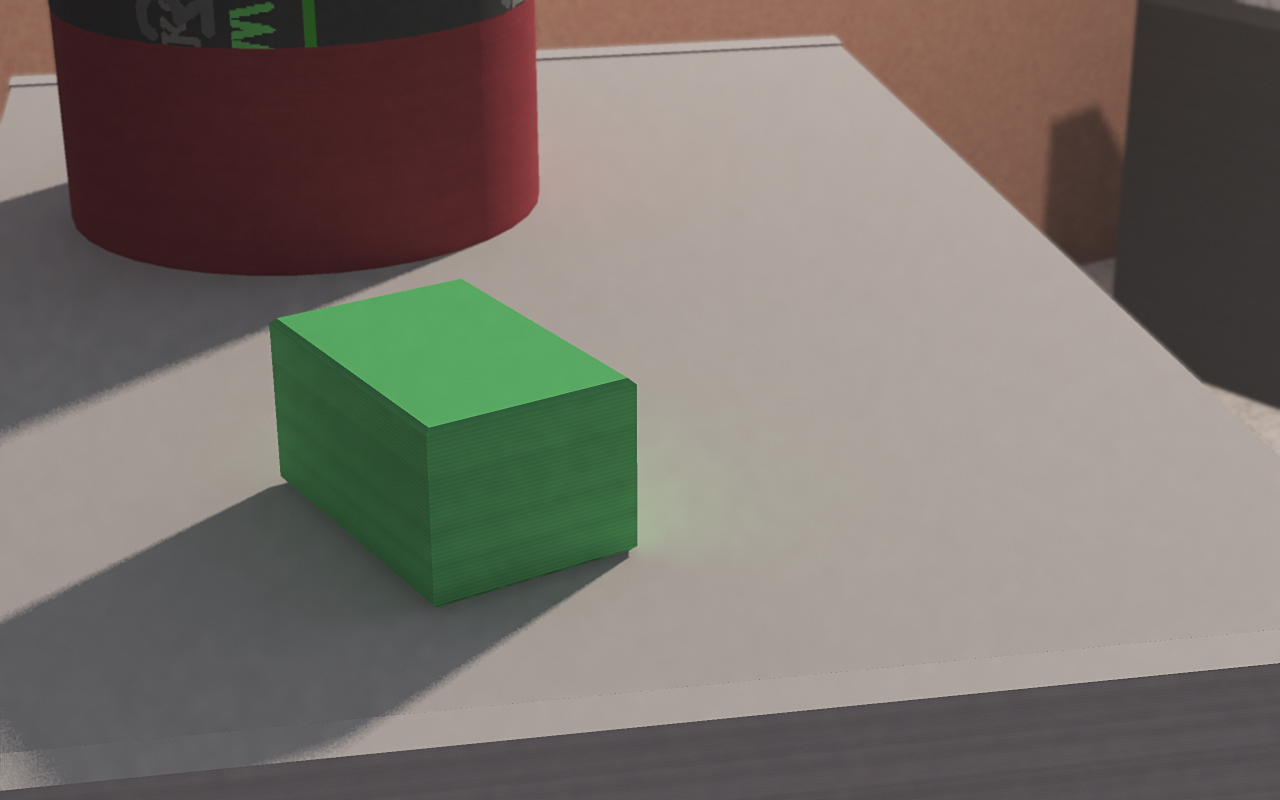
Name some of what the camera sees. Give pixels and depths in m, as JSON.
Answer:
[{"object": "block", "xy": [456, 438], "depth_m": 0.269}]

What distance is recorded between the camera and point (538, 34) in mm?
3699

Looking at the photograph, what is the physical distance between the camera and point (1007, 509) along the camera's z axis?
11.88 inches

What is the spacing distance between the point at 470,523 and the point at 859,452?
2.70 inches

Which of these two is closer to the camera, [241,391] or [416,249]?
[241,391]

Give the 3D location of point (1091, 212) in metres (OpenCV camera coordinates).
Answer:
(0.908, -0.377, 4.517)

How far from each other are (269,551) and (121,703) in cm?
4.0

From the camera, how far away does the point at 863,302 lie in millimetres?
374

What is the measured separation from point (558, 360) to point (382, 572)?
0.035 m

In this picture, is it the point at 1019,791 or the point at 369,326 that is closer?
the point at 1019,791

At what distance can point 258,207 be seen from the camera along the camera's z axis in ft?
1.256

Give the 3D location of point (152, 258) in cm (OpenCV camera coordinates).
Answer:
(-8.5, -2.5, 39.3)

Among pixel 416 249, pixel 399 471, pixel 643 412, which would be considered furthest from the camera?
pixel 416 249

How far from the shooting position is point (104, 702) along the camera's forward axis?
25.7cm

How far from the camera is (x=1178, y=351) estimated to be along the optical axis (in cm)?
400.5

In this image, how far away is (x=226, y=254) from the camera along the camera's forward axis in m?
0.387

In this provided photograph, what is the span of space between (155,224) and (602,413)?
13.9 cm

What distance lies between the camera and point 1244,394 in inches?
154.17
